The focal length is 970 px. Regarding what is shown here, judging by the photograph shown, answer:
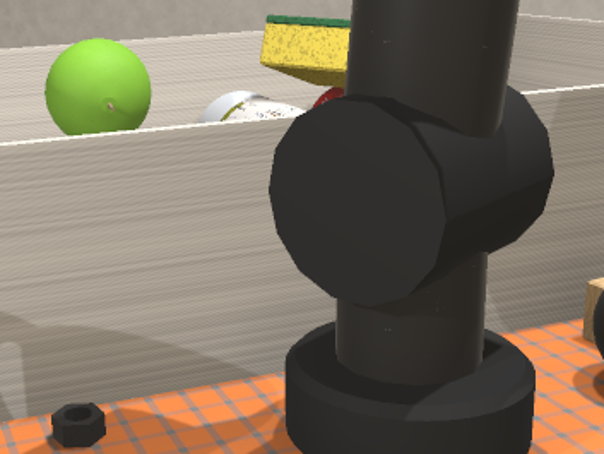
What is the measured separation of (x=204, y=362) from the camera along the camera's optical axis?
17.28 inches

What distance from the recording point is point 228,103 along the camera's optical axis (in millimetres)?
750

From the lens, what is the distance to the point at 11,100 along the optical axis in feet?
2.47

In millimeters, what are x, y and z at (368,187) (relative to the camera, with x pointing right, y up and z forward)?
(22, 13, 336)

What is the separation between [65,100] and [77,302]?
23.6cm

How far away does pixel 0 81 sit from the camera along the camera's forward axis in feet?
2.45

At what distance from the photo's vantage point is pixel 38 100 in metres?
0.76

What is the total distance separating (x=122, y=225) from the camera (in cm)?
40.6

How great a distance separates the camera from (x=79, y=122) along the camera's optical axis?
0.61 metres

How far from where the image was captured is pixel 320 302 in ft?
1.50

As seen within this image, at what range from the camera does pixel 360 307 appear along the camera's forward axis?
0.37 m

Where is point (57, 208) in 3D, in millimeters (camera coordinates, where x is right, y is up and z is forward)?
(-101, 8, 392)

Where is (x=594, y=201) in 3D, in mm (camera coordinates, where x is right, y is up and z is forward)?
(145, 13, 508)
